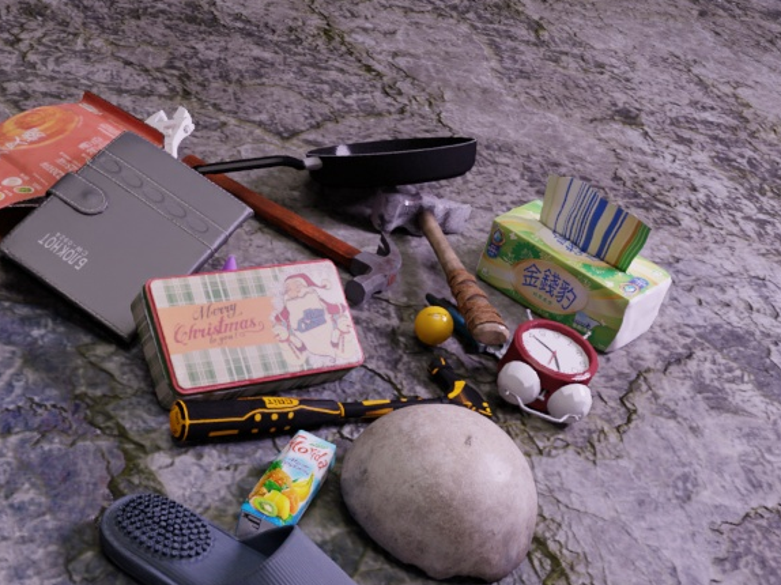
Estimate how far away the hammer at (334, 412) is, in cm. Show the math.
Opposite edges: (170, 416), (478, 388)
Real span across the view ≈ 28.3 cm
Span in the image = √((478 - 170)² + (416 - 388)²) = 309 px
Focal length ≈ 1250 px
Depth = focal length · real span / span in the image = 1250 · 28.3 / 309 = 114.5 cm
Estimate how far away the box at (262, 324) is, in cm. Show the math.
Opposite edges: (142, 346), (351, 314)
Real span across the view ≈ 19.6 cm
Span in the image = √((351 - 142)² + (346 - 314)²) = 211 px
Depth = focal length · real span / span in the image = 1250 · 19.6 / 211 = 116.1 cm
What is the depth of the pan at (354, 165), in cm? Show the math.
Opposite edges: (202, 174), (477, 147)
Real span across the view ≈ 32.2 cm
Span in the image = √((477 - 202)² + (174 - 147)²) = 276 px
Depth = focal length · real span / span in the image = 1250 · 32.2 / 276 = 145.8 cm
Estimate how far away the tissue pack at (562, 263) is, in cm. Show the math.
Opposite edges: (496, 216), (655, 318)
Real span across the view ≈ 21.0 cm
Span in the image = √((655 - 496)² + (318 - 216)²) = 189 px
Depth = focal length · real span / span in the image = 1250 · 21.0 / 189 = 138.9 cm
